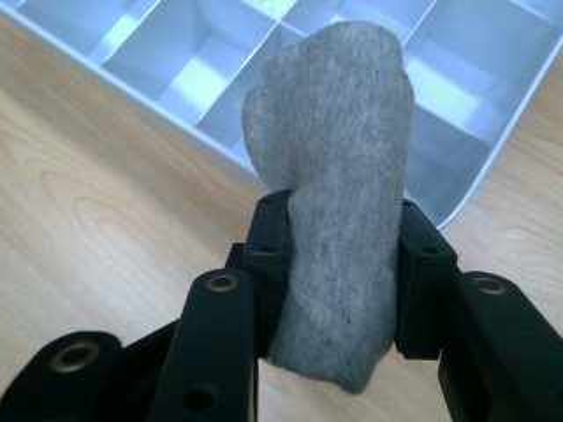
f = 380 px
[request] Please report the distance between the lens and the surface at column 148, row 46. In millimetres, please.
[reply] 220
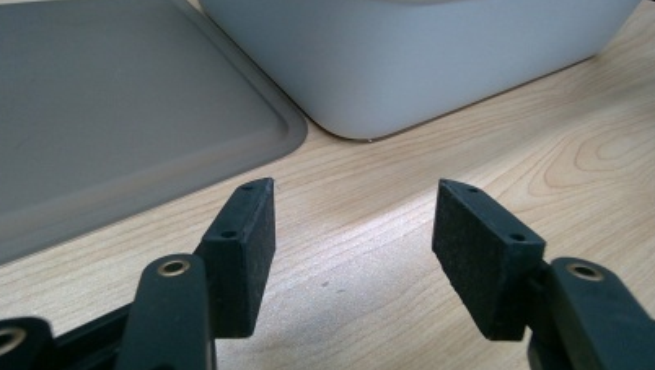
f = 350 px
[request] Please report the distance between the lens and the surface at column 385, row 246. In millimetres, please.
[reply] 149
